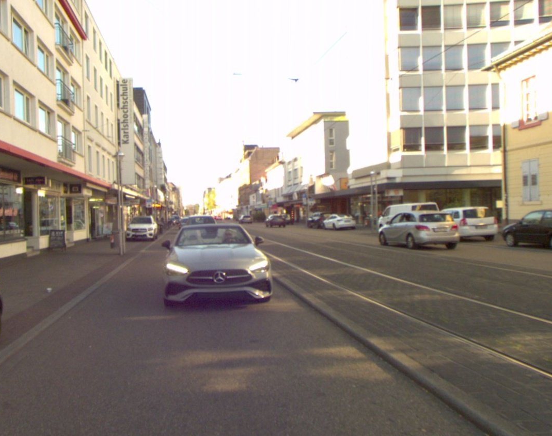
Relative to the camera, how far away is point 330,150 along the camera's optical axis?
59259 mm

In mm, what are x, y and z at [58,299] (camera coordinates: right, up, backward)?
(-4593, -1695, -9223)

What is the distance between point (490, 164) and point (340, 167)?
21.4 meters

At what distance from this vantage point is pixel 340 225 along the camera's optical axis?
41.6 metres

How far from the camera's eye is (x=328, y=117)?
64.5 metres

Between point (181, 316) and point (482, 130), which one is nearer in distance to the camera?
point (181, 316)

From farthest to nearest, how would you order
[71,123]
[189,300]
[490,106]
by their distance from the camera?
[490,106], [71,123], [189,300]

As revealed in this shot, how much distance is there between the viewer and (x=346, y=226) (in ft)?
137

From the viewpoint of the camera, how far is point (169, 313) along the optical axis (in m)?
7.83

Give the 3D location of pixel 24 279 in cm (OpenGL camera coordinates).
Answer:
(-695, -168, -1195)

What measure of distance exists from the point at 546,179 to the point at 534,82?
4799 millimetres

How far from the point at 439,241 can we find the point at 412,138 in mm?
28682

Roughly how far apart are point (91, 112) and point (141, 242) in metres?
9.77

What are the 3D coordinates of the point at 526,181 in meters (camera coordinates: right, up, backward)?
(12.02, 1.79, -25.56)

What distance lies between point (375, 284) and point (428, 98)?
32.6 meters

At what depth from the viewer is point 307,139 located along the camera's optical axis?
222 feet

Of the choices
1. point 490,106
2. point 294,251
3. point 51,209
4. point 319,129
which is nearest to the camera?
point 294,251

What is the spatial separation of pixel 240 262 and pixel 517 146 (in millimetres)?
22397

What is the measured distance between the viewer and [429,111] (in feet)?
131

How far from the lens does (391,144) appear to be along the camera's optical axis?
41.2 meters

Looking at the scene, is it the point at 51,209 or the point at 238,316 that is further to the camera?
the point at 51,209

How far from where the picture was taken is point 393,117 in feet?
134

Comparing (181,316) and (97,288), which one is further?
(97,288)
